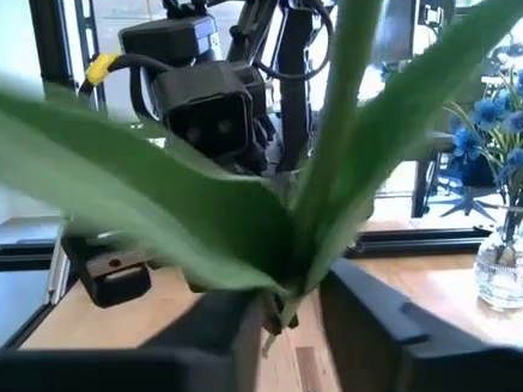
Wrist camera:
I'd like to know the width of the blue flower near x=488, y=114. 3.1 cm
